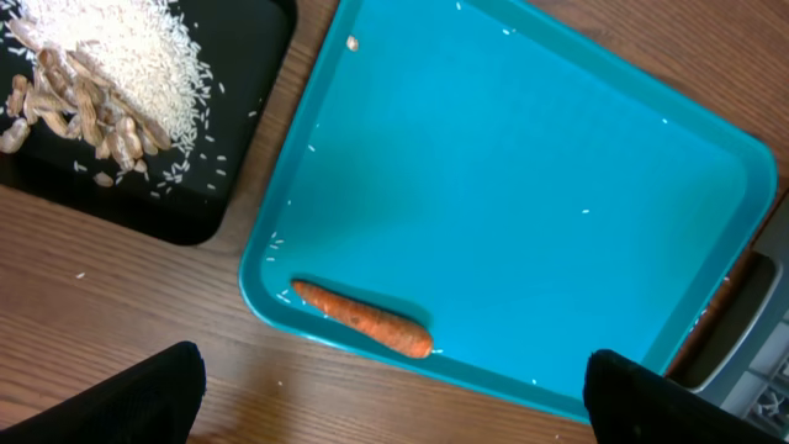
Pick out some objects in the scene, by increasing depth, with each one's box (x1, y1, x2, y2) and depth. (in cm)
1. white rice pile: [4, 0, 212, 149]; 26.5 cm
2. black tray: [0, 0, 297, 245]; 27.6 cm
3. blue tray: [240, 0, 777, 421]; 32.8 cm
4. orange carrot: [291, 280, 433, 359]; 32.8 cm
5. gray plastic basket: [677, 200, 789, 439]; 36.3 cm

